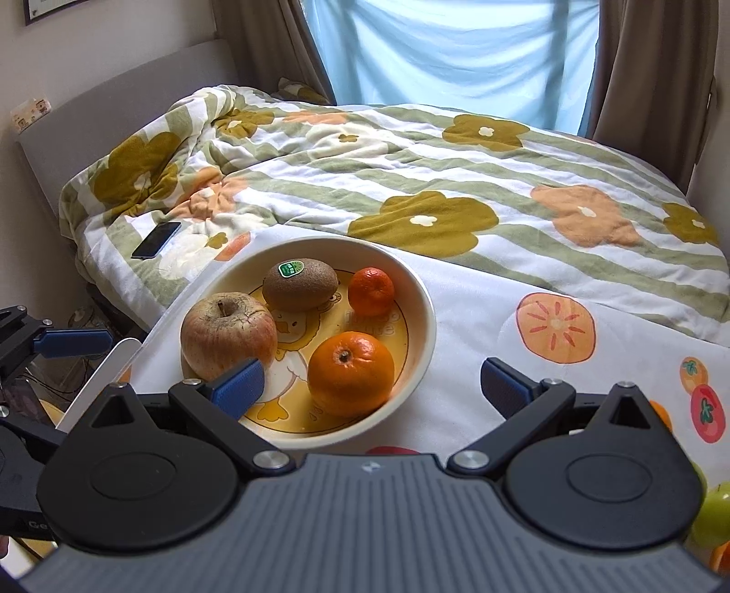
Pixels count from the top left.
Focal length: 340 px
Query: Is the spot at pixel (535, 439) or is the fruit-print cloth located at (492, 314) the farther one from the camera?
[A] the fruit-print cloth located at (492, 314)
[B] the spot at pixel (535, 439)
Result: [A]
Query: Identify whichever of the spot at pixel (146, 318) and the bowl located at (422, 319) lies farther from the camera.
[A] the spot at pixel (146, 318)
[B] the bowl located at (422, 319)
Result: [A]
Query: What's the camera depth reading for the spot at pixel (487, 282)?
[A] 30.7 cm
[B] 77.9 cm
[C] 48.9 cm
Result: [A]
Query: Given the spot at pixel (531, 195) and the spot at pixel (445, 51), return the one farther from the camera.
[A] the spot at pixel (445, 51)
[B] the spot at pixel (531, 195)
Result: [A]
Query: Which is nearest the camera out of the spot at pixel (493, 29) and the spot at pixel (221, 311)?
[A] the spot at pixel (493, 29)
[B] the spot at pixel (221, 311)
Result: [B]
